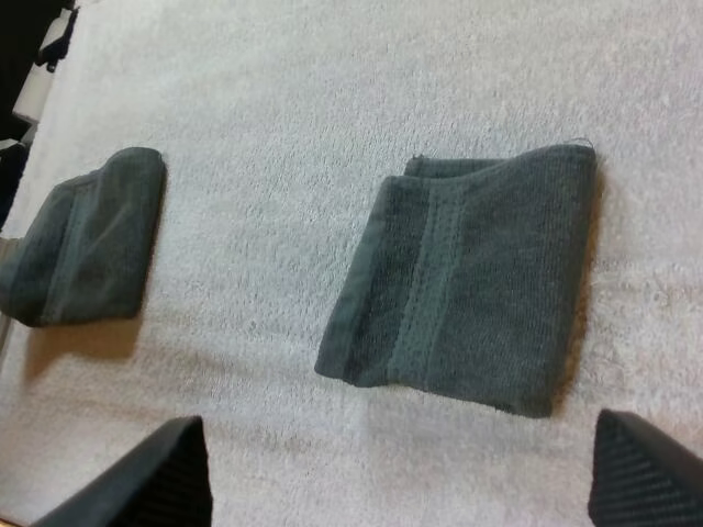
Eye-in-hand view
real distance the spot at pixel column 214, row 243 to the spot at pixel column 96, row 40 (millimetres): 339
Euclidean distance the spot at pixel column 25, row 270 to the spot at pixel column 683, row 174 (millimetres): 536
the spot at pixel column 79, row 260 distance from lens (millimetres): 590
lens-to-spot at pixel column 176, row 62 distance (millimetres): 639
